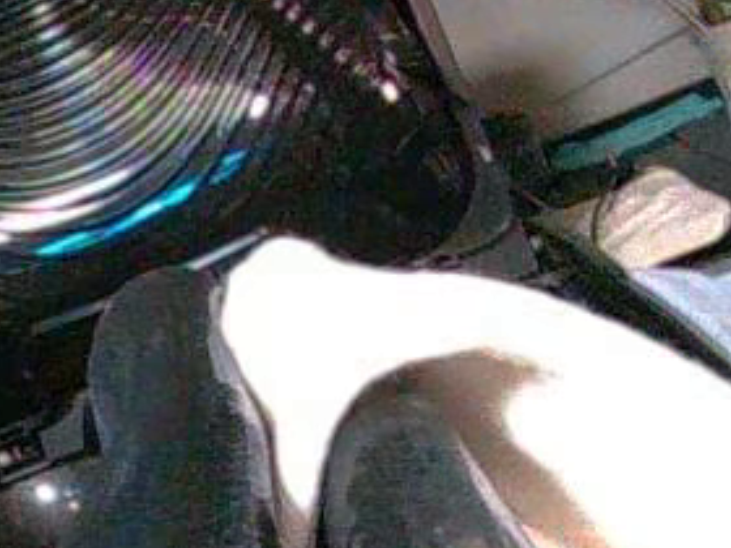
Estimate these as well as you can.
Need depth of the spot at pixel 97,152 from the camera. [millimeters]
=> 671 millimeters
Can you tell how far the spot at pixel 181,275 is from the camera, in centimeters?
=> 9.7 centimeters
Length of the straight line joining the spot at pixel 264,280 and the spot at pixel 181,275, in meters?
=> 0.018 meters
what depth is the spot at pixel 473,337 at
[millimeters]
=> 84 millimeters
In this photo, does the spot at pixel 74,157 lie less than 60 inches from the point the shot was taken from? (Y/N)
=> Y
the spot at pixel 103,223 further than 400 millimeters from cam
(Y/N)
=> Y
